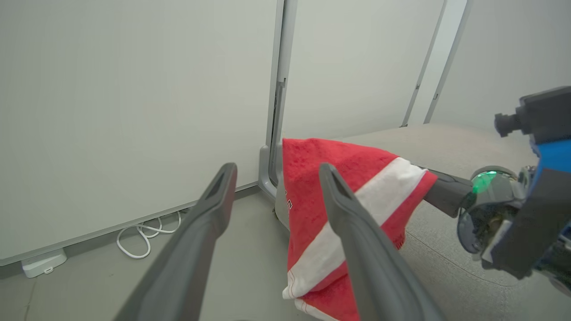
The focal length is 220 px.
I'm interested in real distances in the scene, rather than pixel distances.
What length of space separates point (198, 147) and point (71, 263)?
1.597 feet

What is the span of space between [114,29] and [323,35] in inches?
25.48

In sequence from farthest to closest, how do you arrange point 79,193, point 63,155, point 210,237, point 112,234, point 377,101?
point 377,101 → point 112,234 → point 79,193 → point 63,155 → point 210,237

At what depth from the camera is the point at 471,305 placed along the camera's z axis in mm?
291

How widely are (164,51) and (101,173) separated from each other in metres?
0.360

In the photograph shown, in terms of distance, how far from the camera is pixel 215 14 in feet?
1.853

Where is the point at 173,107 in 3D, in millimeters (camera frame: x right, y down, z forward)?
(-314, -134, 599)

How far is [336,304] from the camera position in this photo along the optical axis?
0.205 metres

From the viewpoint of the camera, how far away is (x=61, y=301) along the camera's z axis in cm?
48.9

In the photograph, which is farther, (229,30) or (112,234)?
(112,234)

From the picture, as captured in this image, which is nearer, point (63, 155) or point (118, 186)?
point (63, 155)

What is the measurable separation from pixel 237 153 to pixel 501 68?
1381 millimetres

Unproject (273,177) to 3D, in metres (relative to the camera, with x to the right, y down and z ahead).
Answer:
(-0.056, 0.099, 0.950)

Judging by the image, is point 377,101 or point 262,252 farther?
point 377,101

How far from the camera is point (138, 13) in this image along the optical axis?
46.9cm

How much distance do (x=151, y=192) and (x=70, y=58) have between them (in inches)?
15.52

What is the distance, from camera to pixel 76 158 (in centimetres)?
50.8

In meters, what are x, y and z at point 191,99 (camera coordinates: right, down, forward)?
(-0.272, -0.162, 0.619)

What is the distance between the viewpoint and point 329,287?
8.35 inches

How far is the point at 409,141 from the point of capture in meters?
0.690

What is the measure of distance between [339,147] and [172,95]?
0.543 meters

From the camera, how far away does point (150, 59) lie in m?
0.520

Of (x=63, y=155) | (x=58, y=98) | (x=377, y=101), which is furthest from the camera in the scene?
(x=377, y=101)
